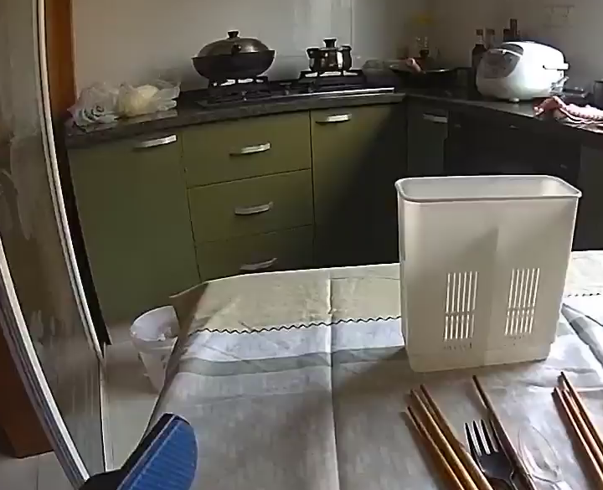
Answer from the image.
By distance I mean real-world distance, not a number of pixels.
**Question:** Give an estimate of the distance between the point at 335,276 and the point at 169,335.
**Answer:** 1200 mm.

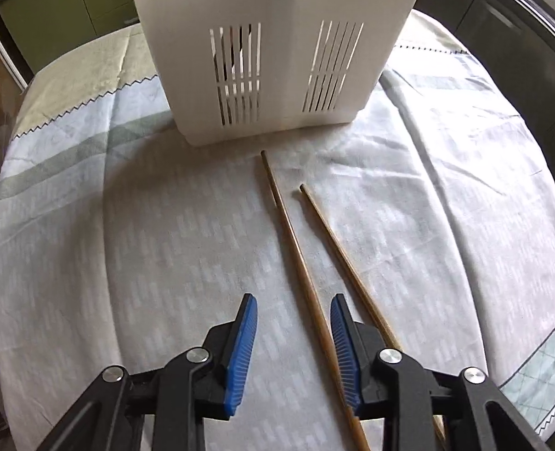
**Question:** Give an estimate of the distance between the point at 347,46 and the point at 366,426.
**Answer:** 222 mm.

